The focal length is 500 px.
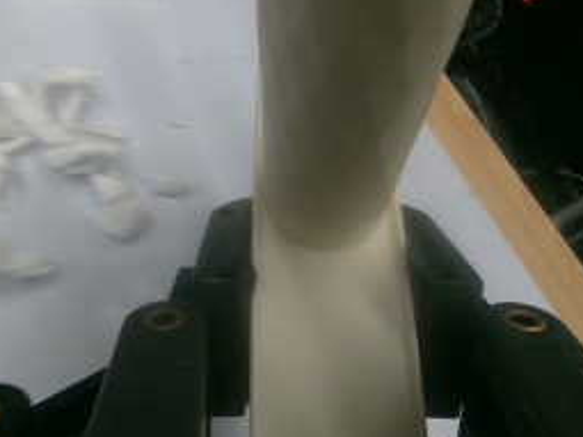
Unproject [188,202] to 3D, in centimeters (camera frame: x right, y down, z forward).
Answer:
(-4.4, -0.7, 21.3)

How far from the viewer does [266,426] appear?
0.238 feet

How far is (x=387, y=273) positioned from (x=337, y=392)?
0.078 feet

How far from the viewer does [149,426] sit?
53mm

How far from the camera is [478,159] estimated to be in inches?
14.56

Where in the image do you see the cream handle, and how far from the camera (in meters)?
(337, 184), 0.084 meters

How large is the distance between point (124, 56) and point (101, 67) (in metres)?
0.01

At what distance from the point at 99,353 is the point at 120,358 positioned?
11.4 centimetres

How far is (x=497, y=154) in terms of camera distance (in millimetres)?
391

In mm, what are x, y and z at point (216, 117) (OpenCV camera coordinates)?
(-37, -50, 246)

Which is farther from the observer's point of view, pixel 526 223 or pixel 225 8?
pixel 526 223

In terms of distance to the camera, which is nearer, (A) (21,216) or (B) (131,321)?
(B) (131,321)

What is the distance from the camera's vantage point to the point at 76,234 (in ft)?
0.60

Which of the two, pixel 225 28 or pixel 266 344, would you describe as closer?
pixel 266 344

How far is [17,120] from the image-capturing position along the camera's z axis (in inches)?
7.65

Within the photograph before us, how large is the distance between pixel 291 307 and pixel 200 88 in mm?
191

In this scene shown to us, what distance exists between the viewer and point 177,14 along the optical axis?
0.27 metres

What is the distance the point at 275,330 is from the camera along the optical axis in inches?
3.23
